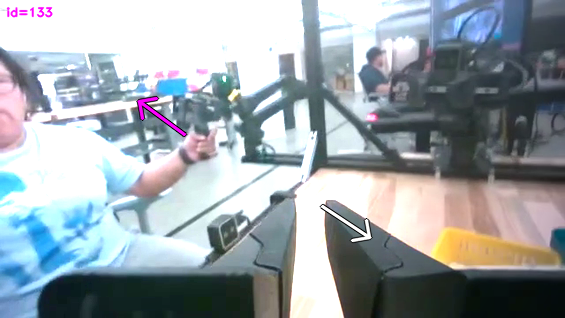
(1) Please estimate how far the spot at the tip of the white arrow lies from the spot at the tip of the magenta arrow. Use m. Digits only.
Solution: 3.18
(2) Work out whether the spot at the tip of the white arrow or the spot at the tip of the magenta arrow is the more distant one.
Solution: spot at the tip of the magenta arrow
